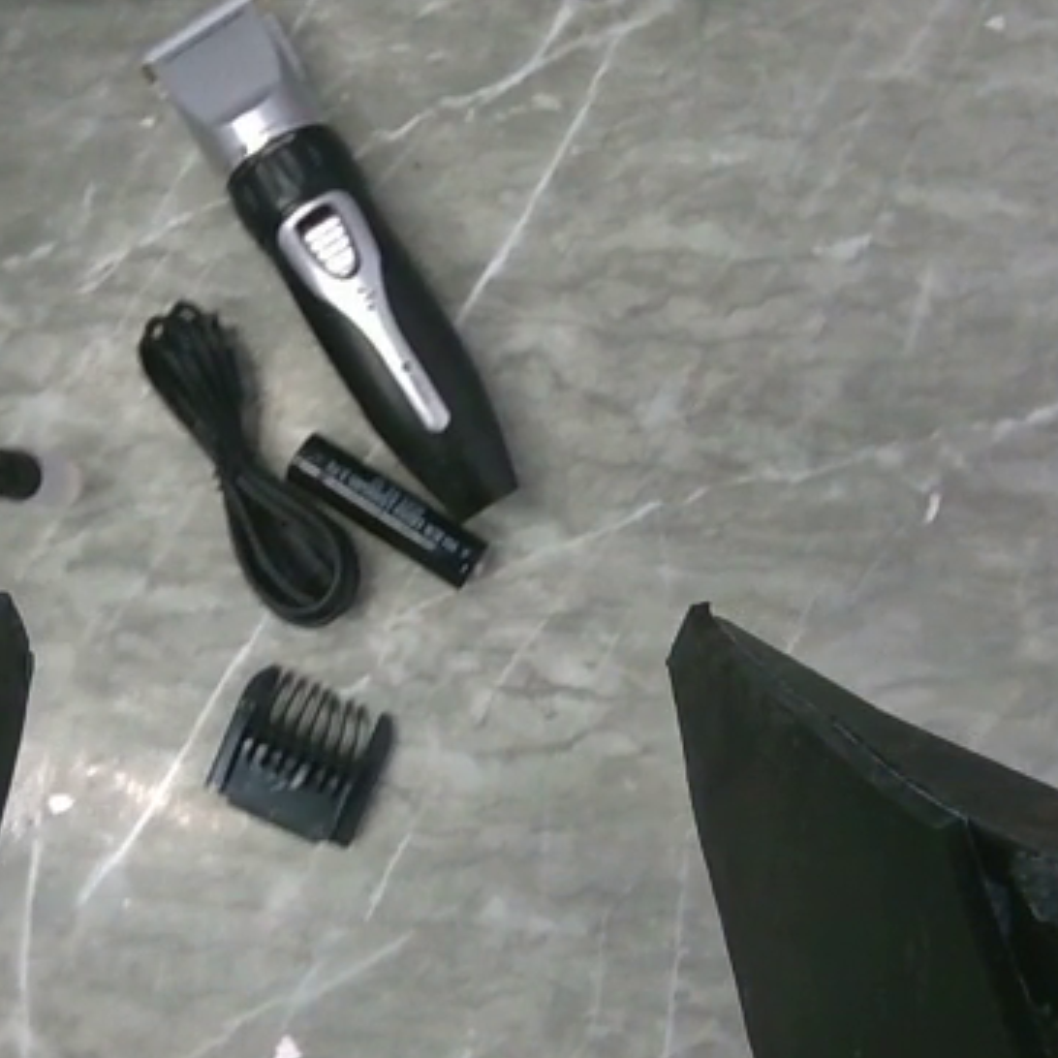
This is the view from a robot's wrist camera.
Looking at the image, the black comb attachment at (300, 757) is positioned relative to the black-and-silver clipper in this vertical direction: down.
To bring the black-and-silver clipper to the horizontal middle of the image, push it to the right.
